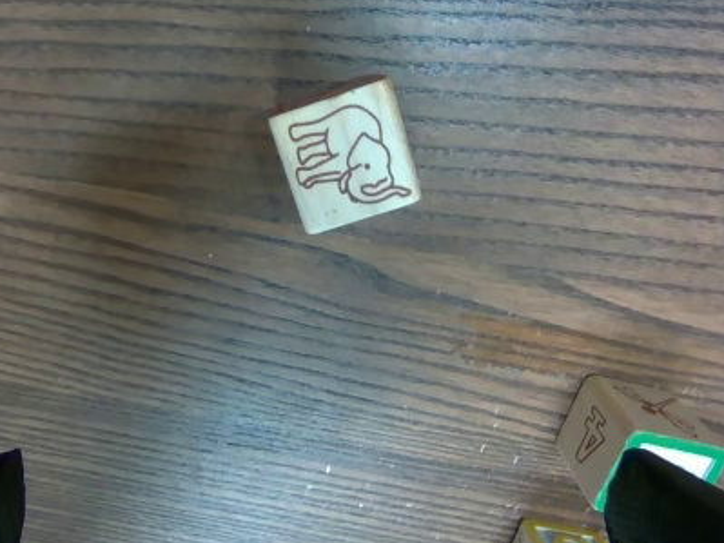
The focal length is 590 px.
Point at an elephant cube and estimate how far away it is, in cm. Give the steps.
Location: (343, 157)
Edge pixels: (327, 95), (367, 216)
Apparent span = √((367 − 327)² + (216 − 95)²) = 127 px
Real span ≈ 3.0 cm
Depth = focal length × real span / apparent span = 590 × 3.0 / 127 = 13.9 cm
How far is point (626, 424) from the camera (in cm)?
16.7
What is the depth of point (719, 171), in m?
0.17
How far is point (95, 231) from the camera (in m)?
0.18
